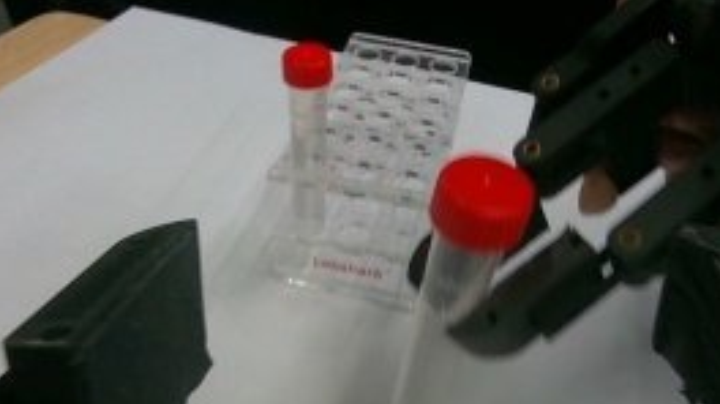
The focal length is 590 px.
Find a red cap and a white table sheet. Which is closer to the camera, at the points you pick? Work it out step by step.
Red cap: pixel (484, 195), depth ≈ 12.4 cm
White table sheet: pixel (129, 140), depth ≈ 40.4 cm
Depths: 12.4 < 40.4
Answer: red cap
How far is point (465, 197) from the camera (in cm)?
12.3
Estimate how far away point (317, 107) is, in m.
0.26
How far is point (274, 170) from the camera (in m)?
0.28
